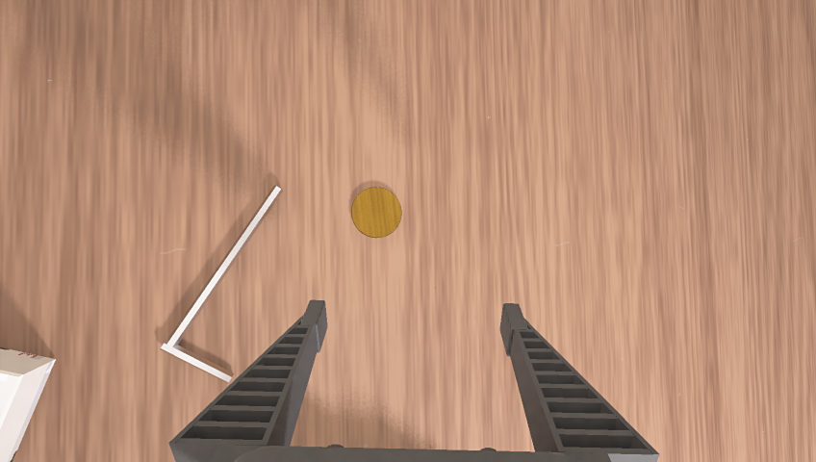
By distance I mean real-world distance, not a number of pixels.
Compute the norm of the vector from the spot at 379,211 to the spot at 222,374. ~0.099 m
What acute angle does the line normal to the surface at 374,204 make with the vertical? ~0°
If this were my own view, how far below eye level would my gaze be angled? ~73°
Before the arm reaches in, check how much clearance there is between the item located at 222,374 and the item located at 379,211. ~0.032 m
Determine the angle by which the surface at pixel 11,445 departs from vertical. ~0°
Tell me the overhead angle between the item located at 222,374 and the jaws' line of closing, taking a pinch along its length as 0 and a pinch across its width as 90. ~59°
